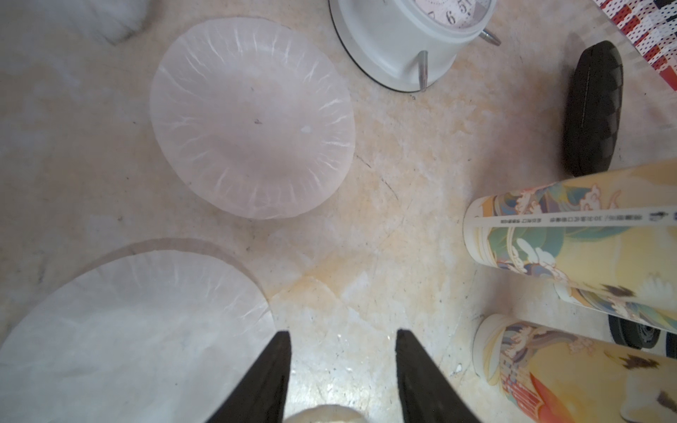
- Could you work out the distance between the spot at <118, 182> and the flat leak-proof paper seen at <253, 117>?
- It comes to 7.8cm.
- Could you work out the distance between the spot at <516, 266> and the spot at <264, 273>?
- It comes to 18.4cm.
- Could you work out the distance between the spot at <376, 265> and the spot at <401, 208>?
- It comes to 4.7cm.
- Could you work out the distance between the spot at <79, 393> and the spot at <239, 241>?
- It comes to 9.5cm.
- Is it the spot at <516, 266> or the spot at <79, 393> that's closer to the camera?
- The closer one is the spot at <79, 393>.
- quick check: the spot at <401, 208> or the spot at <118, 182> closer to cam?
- It's the spot at <118, 182>.
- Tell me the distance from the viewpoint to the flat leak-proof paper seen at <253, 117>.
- Somewhere near 15.1cm.
